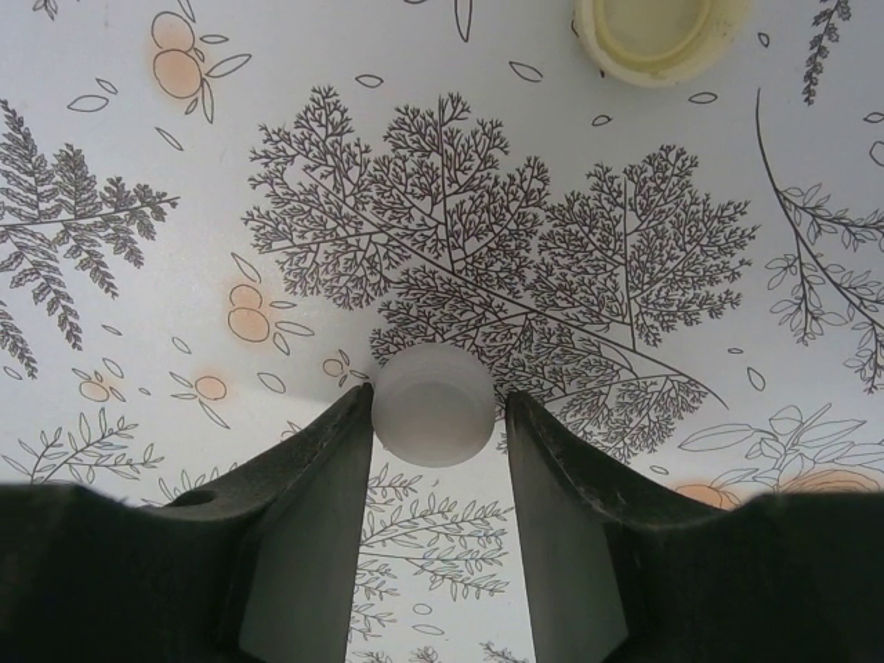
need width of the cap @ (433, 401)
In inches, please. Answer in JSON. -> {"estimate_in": 1.2}
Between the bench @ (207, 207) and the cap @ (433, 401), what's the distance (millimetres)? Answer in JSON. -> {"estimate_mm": 71}
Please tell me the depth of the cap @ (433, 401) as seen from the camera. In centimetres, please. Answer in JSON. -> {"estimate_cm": 13.4}
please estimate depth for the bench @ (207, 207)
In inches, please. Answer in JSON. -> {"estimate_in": 5.1}
